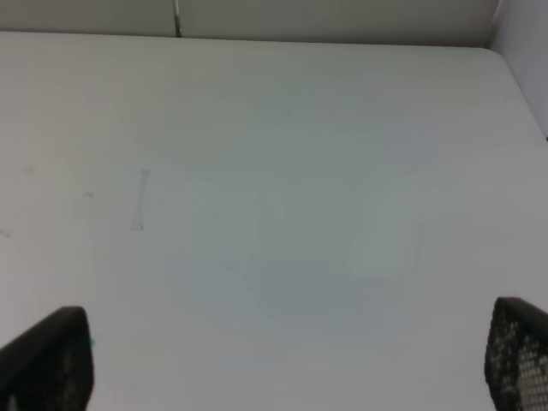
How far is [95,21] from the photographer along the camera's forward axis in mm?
643

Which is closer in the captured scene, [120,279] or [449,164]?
[120,279]

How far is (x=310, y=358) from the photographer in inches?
15.42

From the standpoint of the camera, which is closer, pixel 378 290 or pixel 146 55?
pixel 378 290

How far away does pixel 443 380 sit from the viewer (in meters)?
0.386

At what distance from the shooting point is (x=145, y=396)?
368 millimetres

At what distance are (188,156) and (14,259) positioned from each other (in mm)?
183

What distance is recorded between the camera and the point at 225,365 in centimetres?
38.5

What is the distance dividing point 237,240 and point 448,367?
19.7 cm

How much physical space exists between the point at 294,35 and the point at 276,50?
0.120 ft

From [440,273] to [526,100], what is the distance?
0.950 ft

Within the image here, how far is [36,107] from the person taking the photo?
557 mm

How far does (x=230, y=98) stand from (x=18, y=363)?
1.709 ft

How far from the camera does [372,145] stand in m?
0.549

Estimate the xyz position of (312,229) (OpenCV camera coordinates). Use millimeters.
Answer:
(33, 20, 472)

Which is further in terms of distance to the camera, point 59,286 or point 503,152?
point 503,152

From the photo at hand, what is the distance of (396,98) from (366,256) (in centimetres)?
23.3

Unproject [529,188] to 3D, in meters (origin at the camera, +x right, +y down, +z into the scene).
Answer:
(0.251, -0.018, 0.522)

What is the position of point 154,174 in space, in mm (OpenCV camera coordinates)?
(-117, -31, 505)

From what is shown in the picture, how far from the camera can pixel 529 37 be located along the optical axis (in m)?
0.615

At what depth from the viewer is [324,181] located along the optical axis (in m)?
0.511
